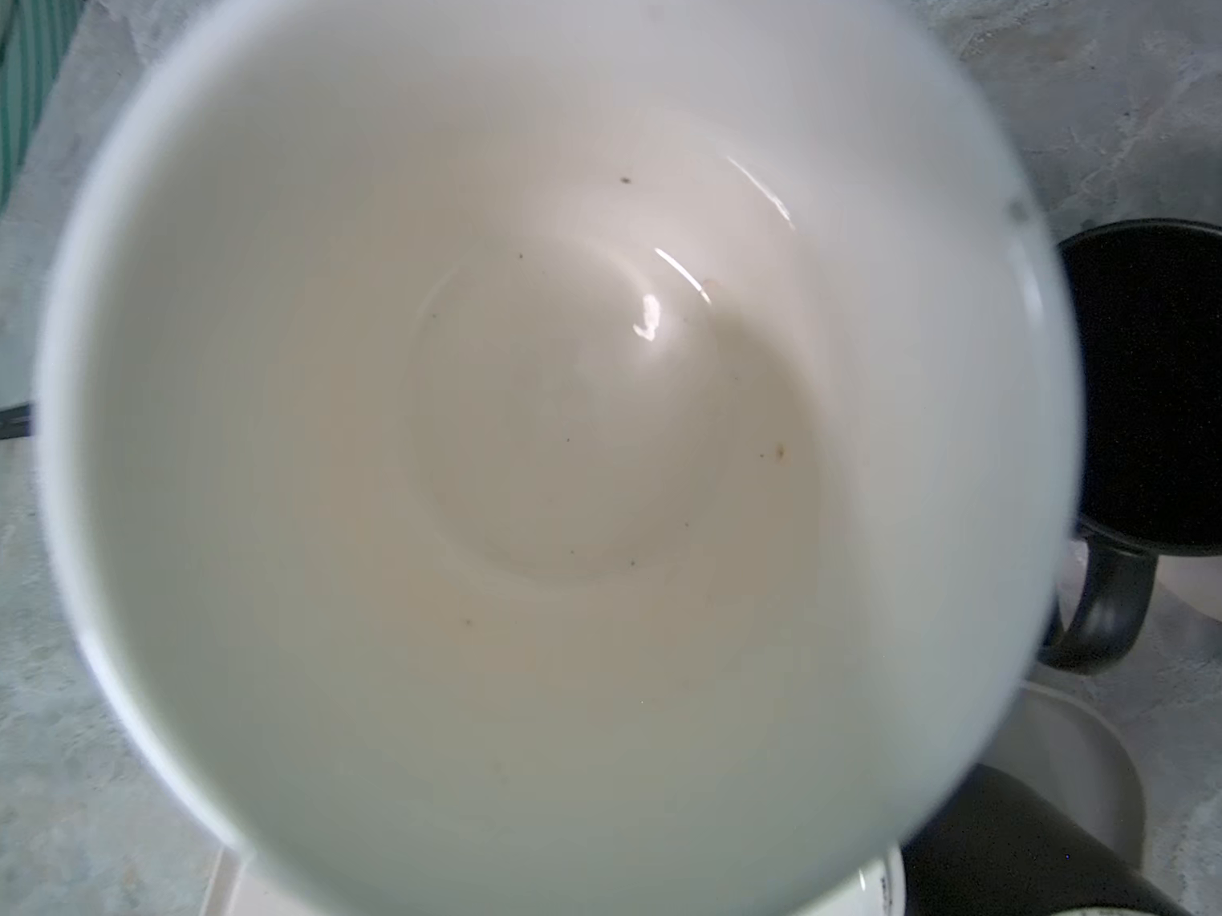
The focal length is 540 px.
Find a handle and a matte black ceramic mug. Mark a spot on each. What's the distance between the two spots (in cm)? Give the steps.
Handle: at (1099, 637), depth ≈ 15.5 cm
Matte black ceramic mug: at (1200, 316), depth ≈ 16.9 cm
Offset in the image plane ≈ 10.0 cm
Depth offset = 16.9 − 15.5 = 1.4 cm
Total distance = √(offset in the image plane² + depth offset²) = √(10.0² + 1.4²) = 10.1 cm
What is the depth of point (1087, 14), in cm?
27.3
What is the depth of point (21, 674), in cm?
34.1
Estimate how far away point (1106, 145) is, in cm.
25.9
